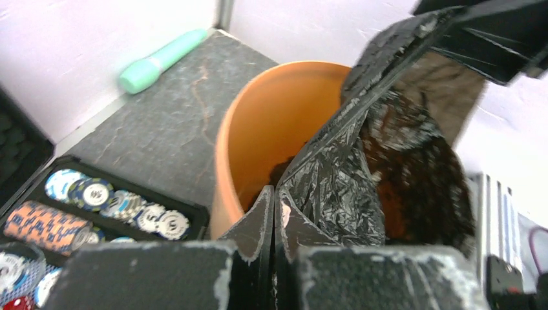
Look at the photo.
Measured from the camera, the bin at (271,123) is 31.1 centimeters away.
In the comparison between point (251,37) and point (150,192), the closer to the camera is point (150,192).
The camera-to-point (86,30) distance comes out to 36.9 centimeters.
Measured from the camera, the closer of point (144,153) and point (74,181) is point (74,181).
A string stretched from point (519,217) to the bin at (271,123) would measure 65.9 centimeters.
